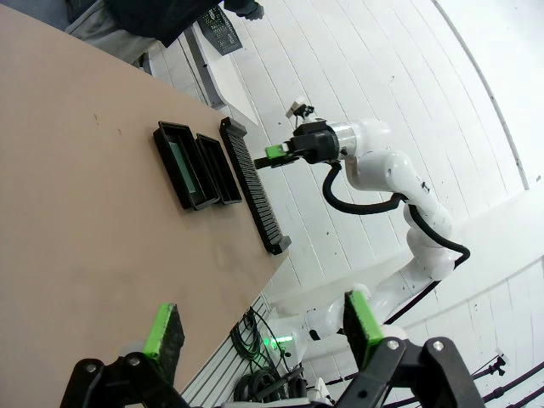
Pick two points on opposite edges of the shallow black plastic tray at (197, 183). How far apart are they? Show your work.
Actual size: about 19.1 cm
Edges: (166, 122), (203, 207)
Size in the image = sqrt((203 - 166)^2 + (207 - 122)^2) = 93 px
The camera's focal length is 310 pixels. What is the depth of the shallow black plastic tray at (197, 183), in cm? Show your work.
Depth = focal length * actual size / size in the image = 310 * 19.1 / 93 = 63.7 cm
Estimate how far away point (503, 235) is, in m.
1.805
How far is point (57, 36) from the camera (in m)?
0.352
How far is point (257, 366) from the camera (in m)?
0.897
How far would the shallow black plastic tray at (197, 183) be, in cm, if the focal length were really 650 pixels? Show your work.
Depth = focal length * actual size / size in the image = 650 * 19.1 / 93 = 133.5 cm
